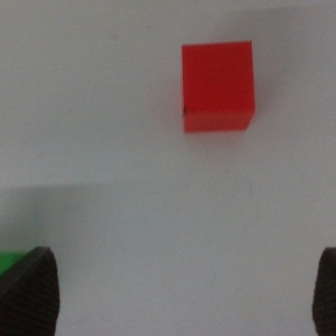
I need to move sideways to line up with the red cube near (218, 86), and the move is 3.2 centimeters right.
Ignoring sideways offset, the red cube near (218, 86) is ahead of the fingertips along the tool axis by 19.1 centimeters.
